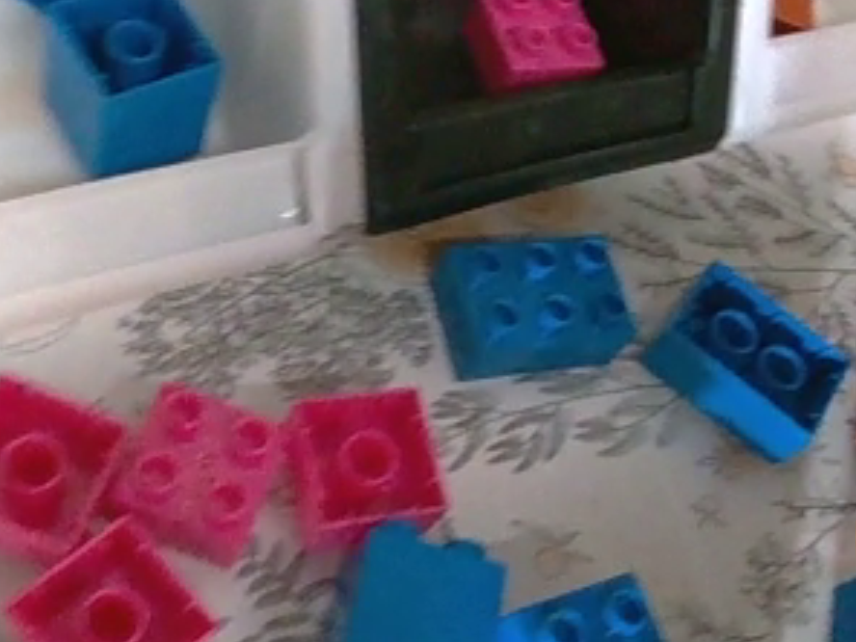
<question>Seen in the photo, is the pink brick near column 360, row 449 positioned left or right of the blue brick near column 733, row 348?</question>
<answer>left</answer>
<question>If the robot picked up the pink lego near column 111, row 623, which horizontal direction would it need to carry it to reach the blue brick near column 733, row 348?</question>
<answer>right</answer>
<question>Based on the photo, is the blue brick near column 733, row 348 too wide to grip with fingers that open to 2 cm? Reply YES or NO.</question>
<answer>YES.</answer>
<question>With respect to the image's vertical axis, is the pink brick near column 360, row 449 displaced down or up from the pink lego near column 111, row 623?</question>
<answer>up</answer>
